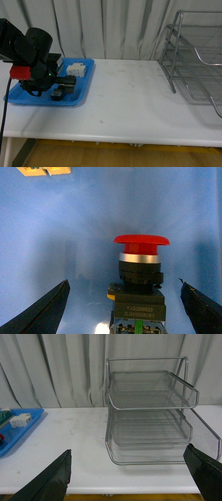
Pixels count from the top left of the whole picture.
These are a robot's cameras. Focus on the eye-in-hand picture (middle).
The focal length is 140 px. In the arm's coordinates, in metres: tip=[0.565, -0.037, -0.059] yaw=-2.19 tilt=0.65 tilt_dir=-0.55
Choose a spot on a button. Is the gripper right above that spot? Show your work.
Button: pixel (140, 285)
Going straight down, the gripper lands at: (122, 281)
Gap right in the picture ≈ 0.011 m
Gap up in the picture ≈ -0.001 m
Picture right, in the arm's axes = (cos(yaw), sin(yaw)) = (cos(-2.19), sin(-2.19)) = (-0.580, -0.814)
Picture up, in the arm's axes = (-sin(yaw), cos(yaw)) = (0.814, -0.580)
Move = gap right × picture right + gap up × picture up = 0.011 × (-0.580, -0.814) + (-0.001) × (0.814, -0.580) = (-0.007, -0.008) m
Goal = tip + move = (0.565, -0.037) + (-0.007, -0.008) = (0.558, -0.045) m
Length of the move = √((-0.007)² + (-0.008)²) = 0.011 m
Lined up (within 0.02 m)? 0.011 < 0.02, so yes
